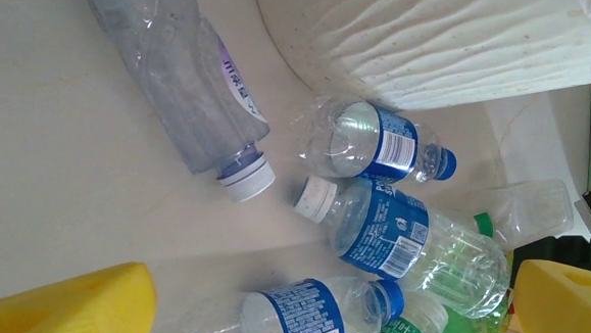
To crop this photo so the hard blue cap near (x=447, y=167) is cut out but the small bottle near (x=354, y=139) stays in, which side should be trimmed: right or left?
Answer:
right
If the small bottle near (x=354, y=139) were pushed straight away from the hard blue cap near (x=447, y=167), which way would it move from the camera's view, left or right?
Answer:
left
